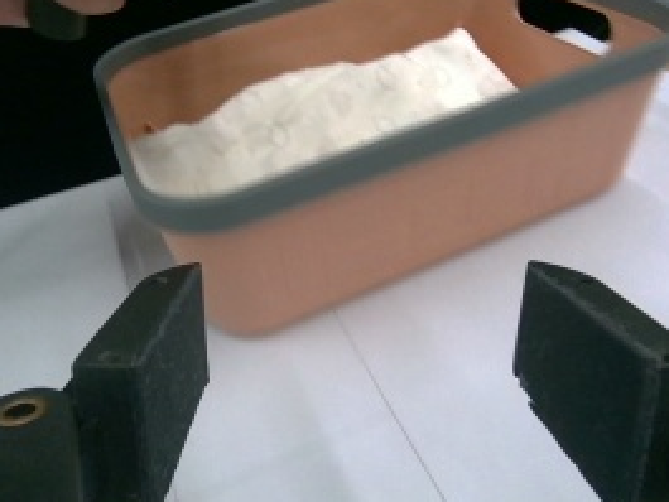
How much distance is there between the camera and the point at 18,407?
0.07 meters

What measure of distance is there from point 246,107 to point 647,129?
245 mm

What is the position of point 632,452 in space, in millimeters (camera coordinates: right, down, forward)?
(40, 27, 74)

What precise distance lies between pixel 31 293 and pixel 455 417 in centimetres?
23.7

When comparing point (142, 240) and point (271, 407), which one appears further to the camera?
point (142, 240)

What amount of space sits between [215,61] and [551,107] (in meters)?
0.21

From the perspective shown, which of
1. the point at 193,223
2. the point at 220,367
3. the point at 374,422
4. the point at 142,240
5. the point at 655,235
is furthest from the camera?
the point at 142,240

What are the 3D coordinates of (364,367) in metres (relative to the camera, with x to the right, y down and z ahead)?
(0.013, 0.051, 0.240)

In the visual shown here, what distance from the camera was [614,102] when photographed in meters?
0.26

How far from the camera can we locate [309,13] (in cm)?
35.7

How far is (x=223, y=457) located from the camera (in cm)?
21.5

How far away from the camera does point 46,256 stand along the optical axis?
1.058 ft

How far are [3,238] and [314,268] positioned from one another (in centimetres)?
22.6

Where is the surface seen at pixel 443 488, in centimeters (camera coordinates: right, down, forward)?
(3.9, 8.6, 19.7)

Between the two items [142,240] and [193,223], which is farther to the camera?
[142,240]

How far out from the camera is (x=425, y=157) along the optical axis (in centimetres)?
21.9

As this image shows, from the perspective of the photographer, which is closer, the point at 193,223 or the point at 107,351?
the point at 107,351

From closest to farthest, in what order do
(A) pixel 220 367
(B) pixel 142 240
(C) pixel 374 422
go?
1. (C) pixel 374 422
2. (A) pixel 220 367
3. (B) pixel 142 240

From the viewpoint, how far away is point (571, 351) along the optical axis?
0.291 feet

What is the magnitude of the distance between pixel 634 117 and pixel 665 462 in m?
0.24

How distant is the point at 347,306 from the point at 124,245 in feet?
0.47

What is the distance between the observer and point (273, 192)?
0.20m

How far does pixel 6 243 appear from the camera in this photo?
1.101 ft
